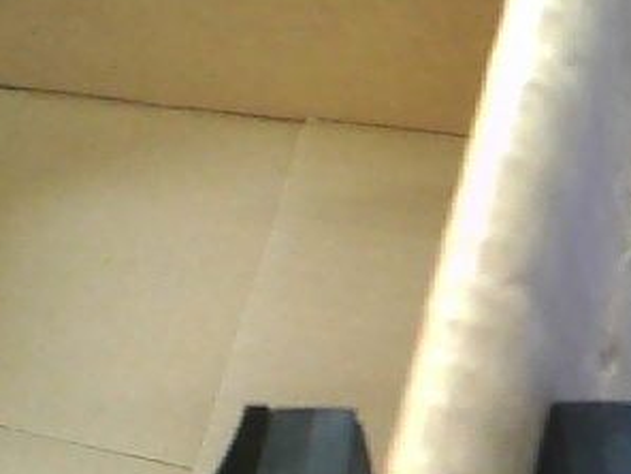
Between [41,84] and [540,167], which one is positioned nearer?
[540,167]

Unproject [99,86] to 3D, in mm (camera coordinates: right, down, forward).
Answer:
(-79, -56, 395)

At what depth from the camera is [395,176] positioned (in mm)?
356

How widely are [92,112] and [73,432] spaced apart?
0.123 metres

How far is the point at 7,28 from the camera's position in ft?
1.219

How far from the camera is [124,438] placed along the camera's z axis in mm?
348

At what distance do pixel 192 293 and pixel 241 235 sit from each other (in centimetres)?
2.5

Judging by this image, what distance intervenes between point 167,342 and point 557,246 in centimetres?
26.7

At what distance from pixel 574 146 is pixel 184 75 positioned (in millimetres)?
274

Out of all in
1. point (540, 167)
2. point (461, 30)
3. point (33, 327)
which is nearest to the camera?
point (540, 167)

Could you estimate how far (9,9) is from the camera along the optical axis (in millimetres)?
360

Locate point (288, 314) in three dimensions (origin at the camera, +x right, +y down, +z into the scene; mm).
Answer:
(-9, 25, 346)

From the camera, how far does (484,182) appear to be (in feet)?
0.319

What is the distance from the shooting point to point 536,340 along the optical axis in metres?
0.100

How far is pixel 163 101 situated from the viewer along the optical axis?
0.393 meters

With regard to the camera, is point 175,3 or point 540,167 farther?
point 175,3

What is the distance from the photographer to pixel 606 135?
4.66 inches

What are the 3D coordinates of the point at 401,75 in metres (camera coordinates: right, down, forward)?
(0.027, -0.051, 0.326)

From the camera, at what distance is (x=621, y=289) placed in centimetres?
14.3

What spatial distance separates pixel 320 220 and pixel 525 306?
26.2 centimetres

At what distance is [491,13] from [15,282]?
199 mm

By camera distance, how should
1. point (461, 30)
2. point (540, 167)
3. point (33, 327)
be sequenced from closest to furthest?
point (540, 167) → point (461, 30) → point (33, 327)
